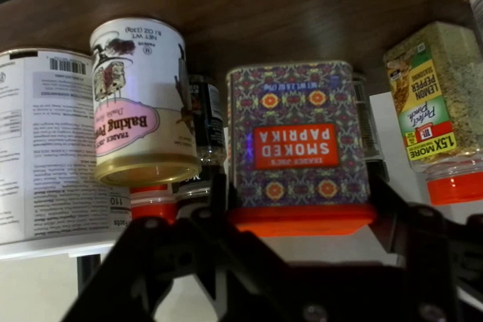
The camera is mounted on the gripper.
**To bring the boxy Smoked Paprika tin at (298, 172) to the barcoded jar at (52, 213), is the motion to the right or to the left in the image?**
left

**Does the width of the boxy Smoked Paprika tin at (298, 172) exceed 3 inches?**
No.

